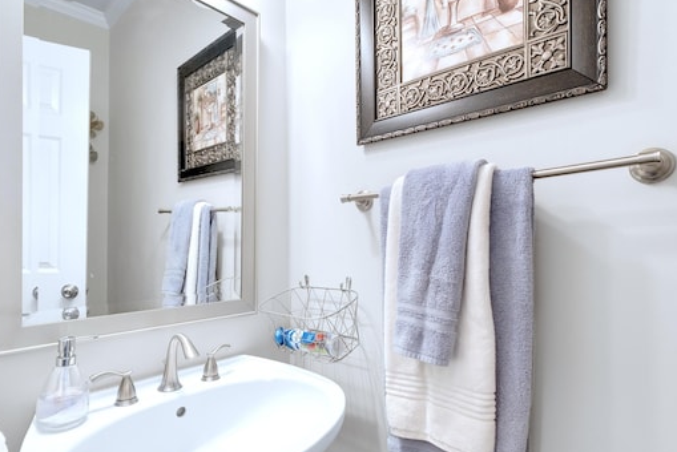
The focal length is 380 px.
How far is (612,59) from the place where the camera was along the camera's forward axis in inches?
29.4

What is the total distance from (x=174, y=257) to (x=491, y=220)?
0.83m

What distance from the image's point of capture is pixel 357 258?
1.11 m

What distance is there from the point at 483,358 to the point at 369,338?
0.40 metres

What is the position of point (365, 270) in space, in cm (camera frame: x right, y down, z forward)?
(7, 13, 109)

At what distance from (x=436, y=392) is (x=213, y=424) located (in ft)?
1.84

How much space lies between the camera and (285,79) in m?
1.34

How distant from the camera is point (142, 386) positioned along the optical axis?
2.96 feet

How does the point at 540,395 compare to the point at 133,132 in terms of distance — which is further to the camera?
the point at 133,132

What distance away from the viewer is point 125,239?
966 mm

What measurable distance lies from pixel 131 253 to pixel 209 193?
0.29 m

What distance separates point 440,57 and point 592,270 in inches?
23.2

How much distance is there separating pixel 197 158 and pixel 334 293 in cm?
58

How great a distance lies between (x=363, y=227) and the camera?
1.09m

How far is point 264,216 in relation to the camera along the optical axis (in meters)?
1.26

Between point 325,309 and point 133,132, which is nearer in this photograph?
point 133,132

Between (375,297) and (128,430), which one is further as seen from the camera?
(375,297)

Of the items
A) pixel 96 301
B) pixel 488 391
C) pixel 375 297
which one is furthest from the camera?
pixel 375 297

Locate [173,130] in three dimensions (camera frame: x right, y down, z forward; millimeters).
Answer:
(-481, -274, 1100)

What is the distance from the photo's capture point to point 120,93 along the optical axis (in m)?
0.98

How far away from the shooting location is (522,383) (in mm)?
723

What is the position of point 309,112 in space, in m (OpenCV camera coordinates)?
(-0.10, -0.37, 1.26)

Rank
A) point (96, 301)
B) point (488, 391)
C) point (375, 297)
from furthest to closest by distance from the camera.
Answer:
point (375, 297)
point (96, 301)
point (488, 391)
